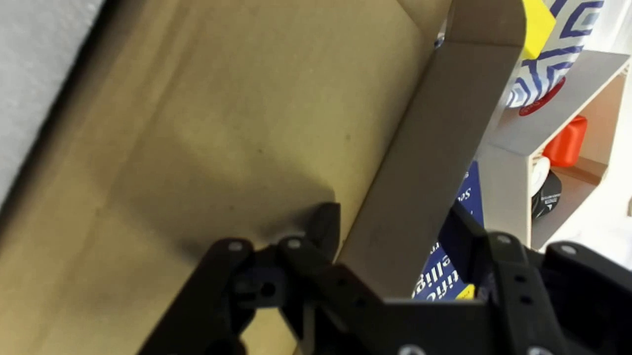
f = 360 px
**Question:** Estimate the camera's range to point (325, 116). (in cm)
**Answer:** 15.5 centimetres.

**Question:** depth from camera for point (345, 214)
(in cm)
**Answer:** 17.9 centimetres.

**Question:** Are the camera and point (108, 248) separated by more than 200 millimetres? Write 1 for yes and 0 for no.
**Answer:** 0

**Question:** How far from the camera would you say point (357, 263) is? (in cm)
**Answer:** 17.5 centimetres.

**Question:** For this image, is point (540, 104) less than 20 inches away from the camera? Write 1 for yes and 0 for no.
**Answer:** 1

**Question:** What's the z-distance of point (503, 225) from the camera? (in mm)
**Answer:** 312 millimetres.

